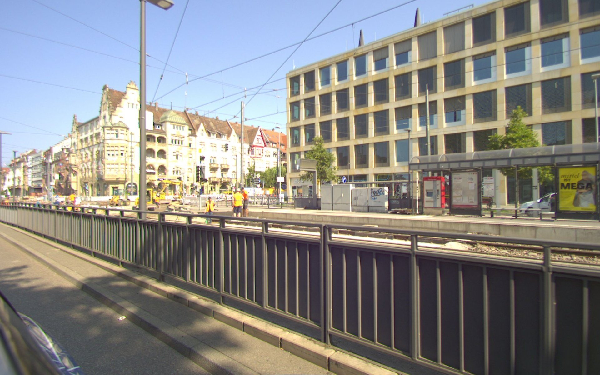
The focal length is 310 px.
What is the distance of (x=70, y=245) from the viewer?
24.8ft

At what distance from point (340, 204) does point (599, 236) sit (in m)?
12.4

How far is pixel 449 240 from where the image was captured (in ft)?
31.5

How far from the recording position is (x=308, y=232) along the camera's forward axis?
12708 millimetres

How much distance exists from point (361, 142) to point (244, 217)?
24880 mm

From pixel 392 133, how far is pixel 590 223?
1072 inches

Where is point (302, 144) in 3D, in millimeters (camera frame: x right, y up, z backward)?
(1045, 5874, -45387)

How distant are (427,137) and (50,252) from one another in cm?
2901

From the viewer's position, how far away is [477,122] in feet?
102

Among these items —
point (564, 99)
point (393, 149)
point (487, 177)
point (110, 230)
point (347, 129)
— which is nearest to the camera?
point (110, 230)

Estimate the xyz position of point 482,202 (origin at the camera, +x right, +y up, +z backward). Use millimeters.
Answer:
(8886, -762, -14827)

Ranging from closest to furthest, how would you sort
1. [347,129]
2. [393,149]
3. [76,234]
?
[76,234], [393,149], [347,129]

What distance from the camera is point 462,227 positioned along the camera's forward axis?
11.5 metres

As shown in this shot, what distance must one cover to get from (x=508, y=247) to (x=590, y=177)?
23.2 feet

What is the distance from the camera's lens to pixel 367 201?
733 inches

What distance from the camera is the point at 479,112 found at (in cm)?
3095

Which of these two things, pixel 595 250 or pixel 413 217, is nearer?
pixel 595 250

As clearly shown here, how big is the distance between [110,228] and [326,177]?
2947 cm

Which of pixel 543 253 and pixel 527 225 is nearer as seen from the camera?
pixel 543 253

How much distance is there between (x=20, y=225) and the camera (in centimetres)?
1129

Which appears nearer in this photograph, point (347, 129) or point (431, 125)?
point (431, 125)

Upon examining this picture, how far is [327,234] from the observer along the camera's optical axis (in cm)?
1208

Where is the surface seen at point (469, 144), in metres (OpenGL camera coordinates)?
(17.48, 4.11, -31.28)
